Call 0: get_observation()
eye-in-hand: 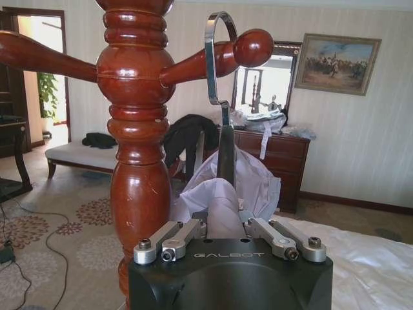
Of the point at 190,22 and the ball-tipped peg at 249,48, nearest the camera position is the ball-tipped peg at 249,48.
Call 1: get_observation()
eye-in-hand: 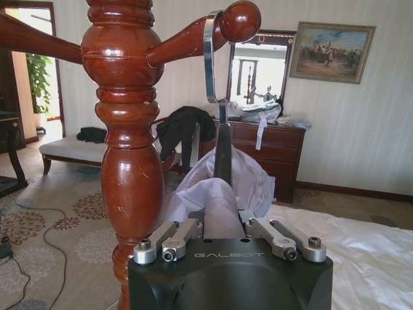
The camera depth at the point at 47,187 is 2876 millimeters.
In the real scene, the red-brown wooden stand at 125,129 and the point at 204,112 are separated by 2610 millimeters, point to point.
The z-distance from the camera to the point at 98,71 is 260 millimeters.
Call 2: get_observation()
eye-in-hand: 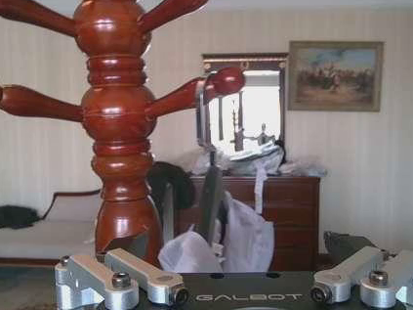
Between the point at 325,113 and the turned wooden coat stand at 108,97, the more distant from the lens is the point at 325,113.
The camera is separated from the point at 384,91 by 3363 millimeters.
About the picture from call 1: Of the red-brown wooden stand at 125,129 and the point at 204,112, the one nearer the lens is the red-brown wooden stand at 125,129.
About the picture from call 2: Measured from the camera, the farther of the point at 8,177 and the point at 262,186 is the point at 8,177.
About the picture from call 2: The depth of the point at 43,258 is 2988 millimeters.
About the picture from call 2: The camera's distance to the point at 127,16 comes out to 408 millimeters.
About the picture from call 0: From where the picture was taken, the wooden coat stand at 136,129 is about 284 millimeters away.
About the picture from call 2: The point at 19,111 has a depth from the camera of 367 millimeters.
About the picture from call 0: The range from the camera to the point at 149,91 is 269 millimeters.
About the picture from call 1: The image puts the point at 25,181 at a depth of 2852 millimeters.
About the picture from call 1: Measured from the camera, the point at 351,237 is 1288 millimeters away.
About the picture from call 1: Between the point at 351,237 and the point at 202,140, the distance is 1918 millimeters.
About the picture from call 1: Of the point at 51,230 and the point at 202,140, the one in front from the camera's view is the point at 51,230.
